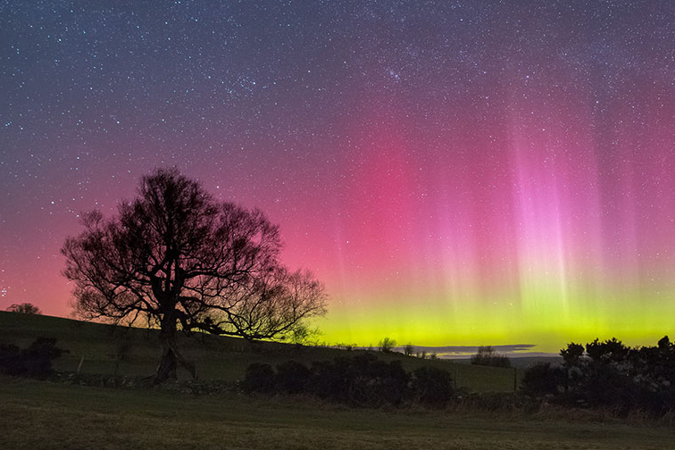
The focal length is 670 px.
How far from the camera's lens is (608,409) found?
23178 mm

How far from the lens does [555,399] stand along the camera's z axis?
992 inches

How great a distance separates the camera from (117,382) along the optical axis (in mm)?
30977

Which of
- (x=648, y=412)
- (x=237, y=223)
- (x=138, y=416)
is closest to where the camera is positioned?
(x=138, y=416)

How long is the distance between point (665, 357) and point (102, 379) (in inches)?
963

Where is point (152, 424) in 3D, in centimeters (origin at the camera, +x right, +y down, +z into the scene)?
(-441, 476, 1618)

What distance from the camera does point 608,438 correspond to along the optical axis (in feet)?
56.0

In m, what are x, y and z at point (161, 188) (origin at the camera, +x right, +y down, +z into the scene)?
(-8.64, -1.77, 33.28)

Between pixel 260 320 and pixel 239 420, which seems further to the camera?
pixel 260 320

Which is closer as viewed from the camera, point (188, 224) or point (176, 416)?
point (176, 416)

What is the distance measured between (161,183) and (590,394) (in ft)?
71.4

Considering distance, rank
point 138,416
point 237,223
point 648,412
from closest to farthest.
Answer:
1. point 138,416
2. point 648,412
3. point 237,223

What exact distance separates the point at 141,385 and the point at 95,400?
851cm

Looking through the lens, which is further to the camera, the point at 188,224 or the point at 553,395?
the point at 188,224

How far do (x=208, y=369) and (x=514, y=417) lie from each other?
85.8 feet

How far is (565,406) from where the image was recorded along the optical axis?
24.2m

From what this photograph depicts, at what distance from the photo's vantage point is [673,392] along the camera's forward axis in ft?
75.9

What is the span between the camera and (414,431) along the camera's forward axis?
17743 millimetres

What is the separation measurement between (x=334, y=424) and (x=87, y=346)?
4137 cm

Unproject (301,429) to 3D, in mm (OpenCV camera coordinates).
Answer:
(-895, 5107, 16744)

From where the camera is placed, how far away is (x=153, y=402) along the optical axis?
24024mm

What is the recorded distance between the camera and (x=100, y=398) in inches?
925

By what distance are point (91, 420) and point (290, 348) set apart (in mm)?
46214
